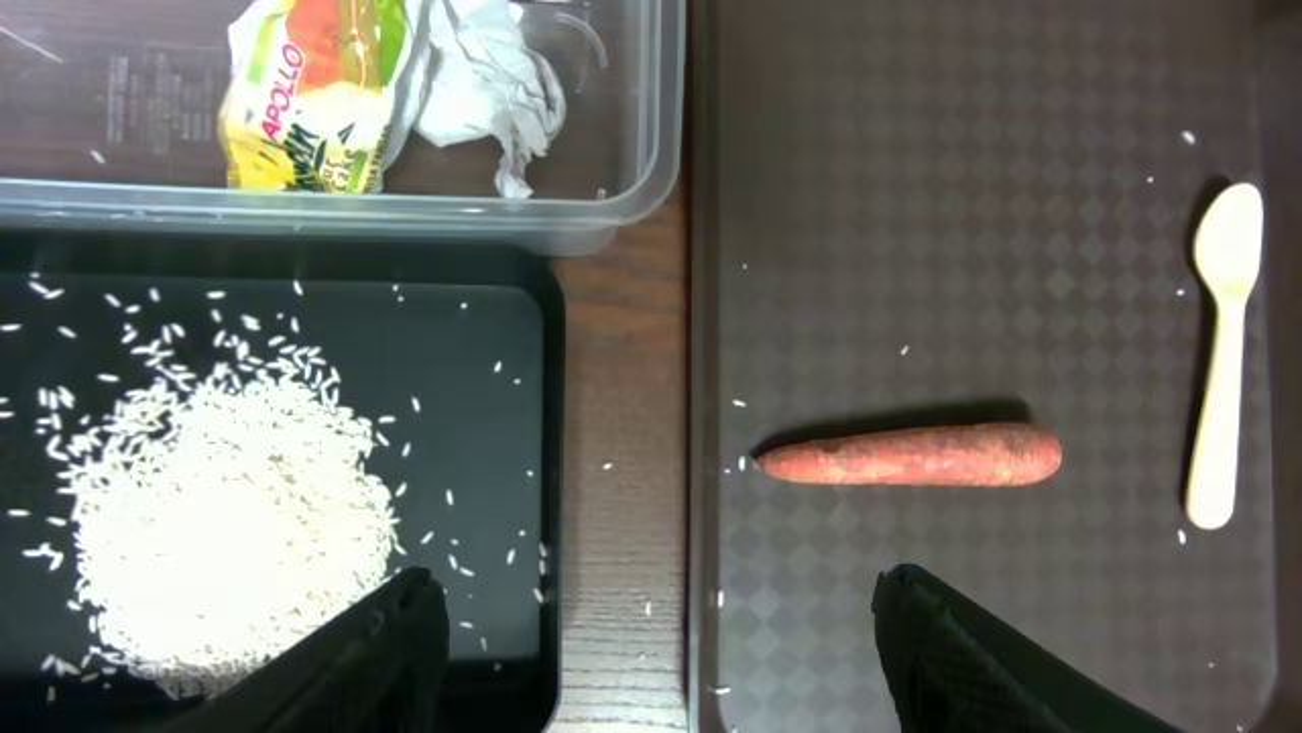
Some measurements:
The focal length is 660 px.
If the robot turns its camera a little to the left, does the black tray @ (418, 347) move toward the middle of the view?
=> yes
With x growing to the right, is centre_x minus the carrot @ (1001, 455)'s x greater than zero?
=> no
